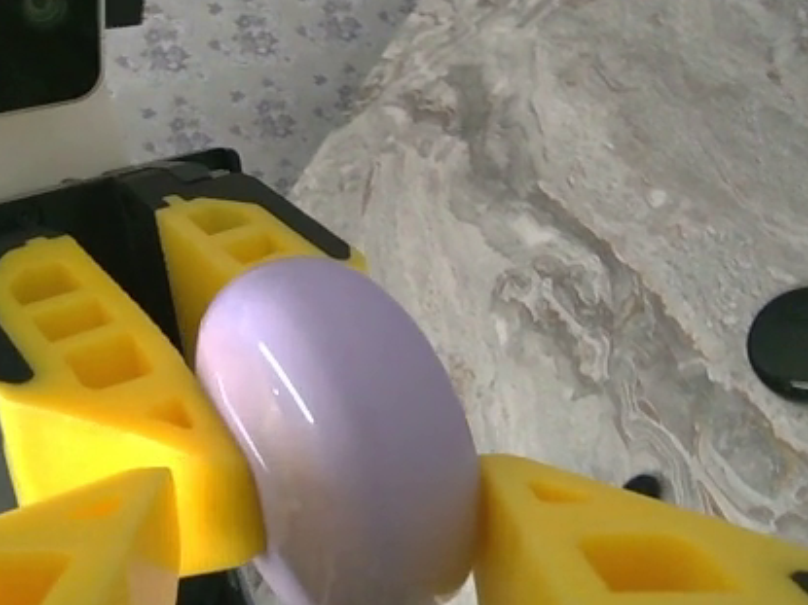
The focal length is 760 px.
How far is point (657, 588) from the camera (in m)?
0.07
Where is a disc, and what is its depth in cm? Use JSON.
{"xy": [339, 442], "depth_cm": 8.0}
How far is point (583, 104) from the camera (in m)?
0.48
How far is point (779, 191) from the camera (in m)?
0.35
